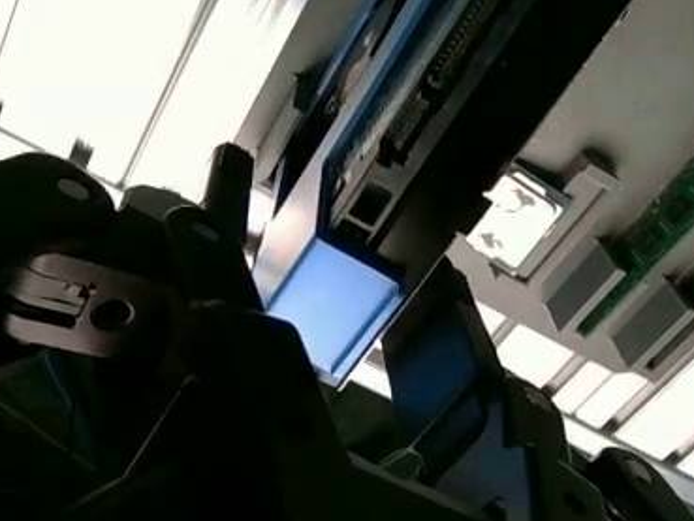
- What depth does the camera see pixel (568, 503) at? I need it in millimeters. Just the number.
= 96
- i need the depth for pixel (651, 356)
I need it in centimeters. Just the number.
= 31.4
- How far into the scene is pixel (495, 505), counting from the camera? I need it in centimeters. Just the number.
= 10.0
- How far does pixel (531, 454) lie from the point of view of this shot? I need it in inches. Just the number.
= 4.0
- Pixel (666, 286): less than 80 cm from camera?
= Yes
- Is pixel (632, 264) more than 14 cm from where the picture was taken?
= Yes
